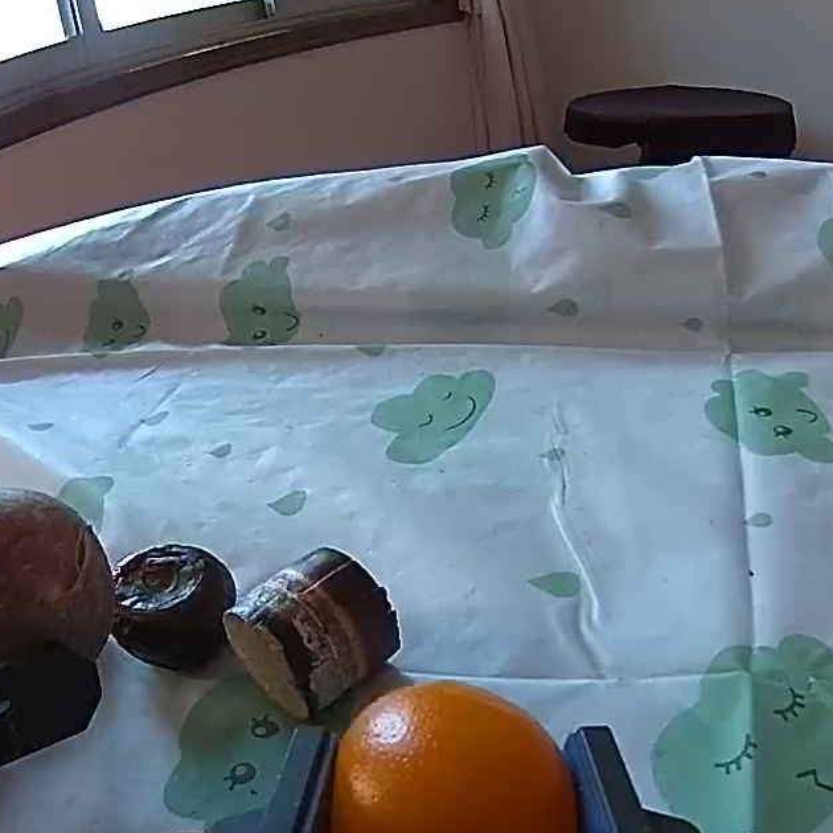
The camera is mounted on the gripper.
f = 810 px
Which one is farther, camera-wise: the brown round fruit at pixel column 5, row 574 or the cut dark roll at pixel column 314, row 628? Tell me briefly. the cut dark roll
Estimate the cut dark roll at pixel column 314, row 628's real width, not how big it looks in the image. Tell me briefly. About 4 cm across.
